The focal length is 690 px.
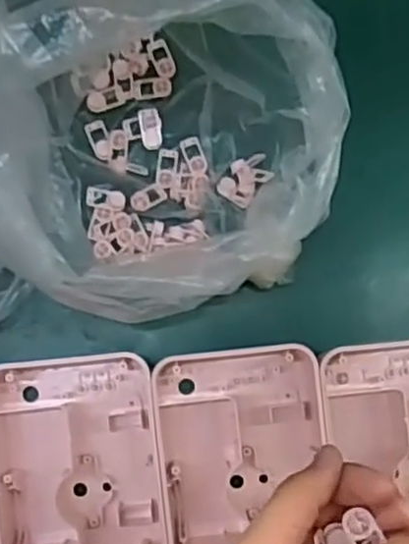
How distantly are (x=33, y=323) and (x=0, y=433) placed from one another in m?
0.072

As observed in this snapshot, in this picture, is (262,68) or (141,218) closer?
(262,68)

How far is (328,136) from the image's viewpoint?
14.93 inches

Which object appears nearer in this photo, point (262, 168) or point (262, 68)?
point (262, 68)

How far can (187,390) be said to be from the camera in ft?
1.429

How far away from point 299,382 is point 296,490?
0.191m

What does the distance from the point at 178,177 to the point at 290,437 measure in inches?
7.02

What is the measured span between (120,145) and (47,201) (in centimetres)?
5.9

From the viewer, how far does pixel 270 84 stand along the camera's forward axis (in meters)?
0.387

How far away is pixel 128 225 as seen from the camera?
17.35 inches

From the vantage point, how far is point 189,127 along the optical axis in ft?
1.475

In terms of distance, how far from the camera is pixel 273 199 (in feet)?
1.343

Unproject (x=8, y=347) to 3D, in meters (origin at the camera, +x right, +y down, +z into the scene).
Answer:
(-0.126, 0.048, 0.442)

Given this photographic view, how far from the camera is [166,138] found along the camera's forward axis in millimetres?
449

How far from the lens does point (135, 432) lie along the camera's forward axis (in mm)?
425

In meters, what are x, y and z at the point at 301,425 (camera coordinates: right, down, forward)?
(0.061, 0.096, 0.425)

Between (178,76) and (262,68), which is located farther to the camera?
(178,76)

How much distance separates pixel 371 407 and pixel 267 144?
6.92 inches

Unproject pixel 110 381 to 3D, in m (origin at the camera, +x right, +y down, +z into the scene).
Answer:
(-0.059, 0.069, 0.433)

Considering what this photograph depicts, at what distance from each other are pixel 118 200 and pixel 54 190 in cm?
4.0

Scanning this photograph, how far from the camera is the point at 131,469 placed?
0.424 metres
